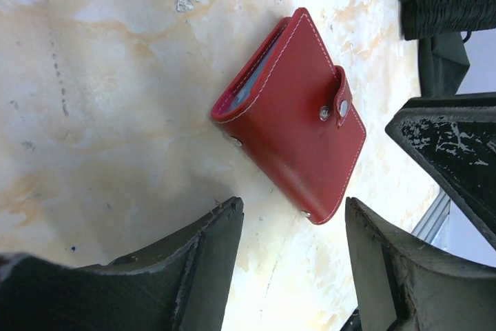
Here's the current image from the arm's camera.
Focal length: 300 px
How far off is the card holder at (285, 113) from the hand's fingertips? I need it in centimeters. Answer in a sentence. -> The gap is 4cm.
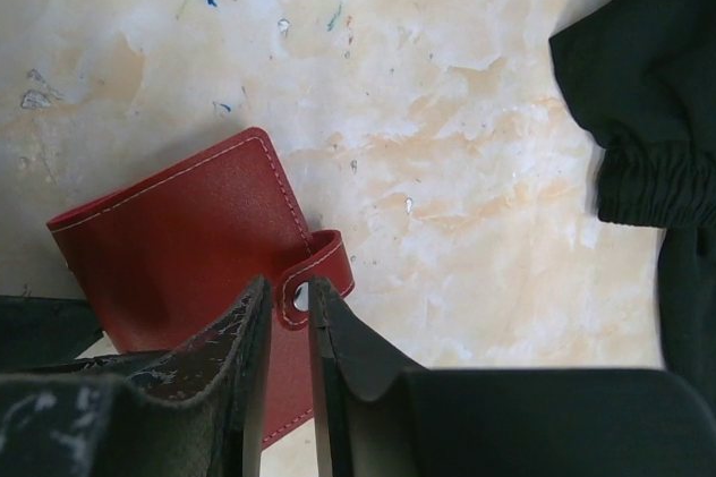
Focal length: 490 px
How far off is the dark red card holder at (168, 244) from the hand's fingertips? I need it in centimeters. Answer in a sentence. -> The gap is 4cm.
